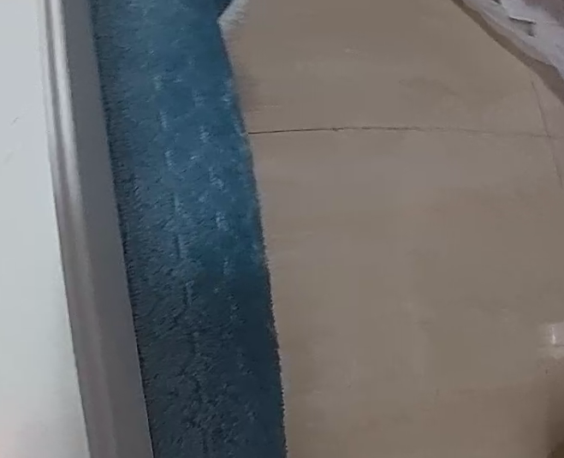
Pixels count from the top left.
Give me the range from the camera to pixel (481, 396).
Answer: about 853 millimetres
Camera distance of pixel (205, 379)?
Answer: about 148 millimetres
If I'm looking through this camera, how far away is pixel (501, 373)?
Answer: about 869 millimetres
